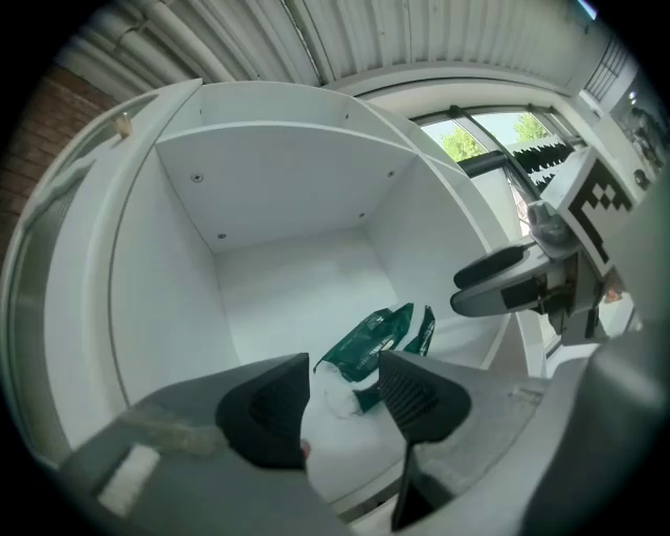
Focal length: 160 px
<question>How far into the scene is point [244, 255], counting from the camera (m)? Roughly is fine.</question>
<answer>0.30 m</answer>
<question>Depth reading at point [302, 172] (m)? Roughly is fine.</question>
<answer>0.20 m</answer>
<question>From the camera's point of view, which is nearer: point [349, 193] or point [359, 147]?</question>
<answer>Point [359, 147]</answer>
